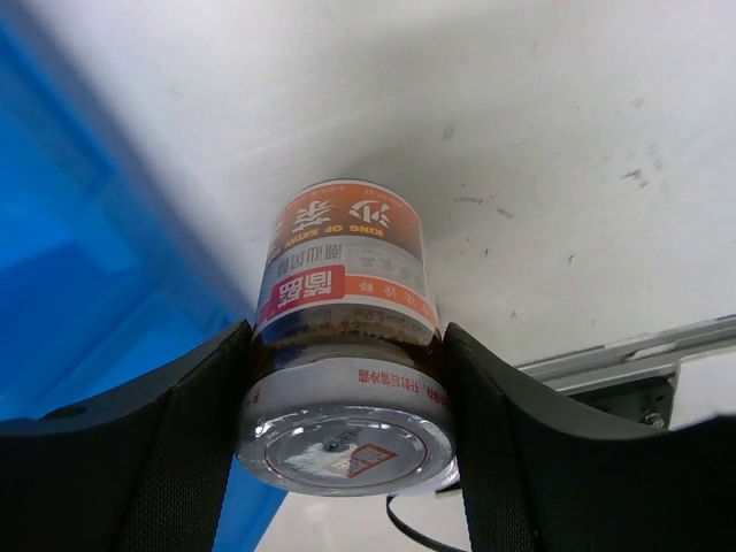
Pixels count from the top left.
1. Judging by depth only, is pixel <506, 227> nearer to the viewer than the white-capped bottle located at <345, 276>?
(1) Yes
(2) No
2
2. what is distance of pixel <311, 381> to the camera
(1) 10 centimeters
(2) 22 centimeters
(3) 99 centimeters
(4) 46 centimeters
1
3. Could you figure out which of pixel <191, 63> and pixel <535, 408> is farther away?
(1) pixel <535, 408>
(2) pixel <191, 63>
2
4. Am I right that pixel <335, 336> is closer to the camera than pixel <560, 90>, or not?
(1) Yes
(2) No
1
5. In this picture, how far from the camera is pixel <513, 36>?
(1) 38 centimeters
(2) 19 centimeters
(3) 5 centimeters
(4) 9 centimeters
2
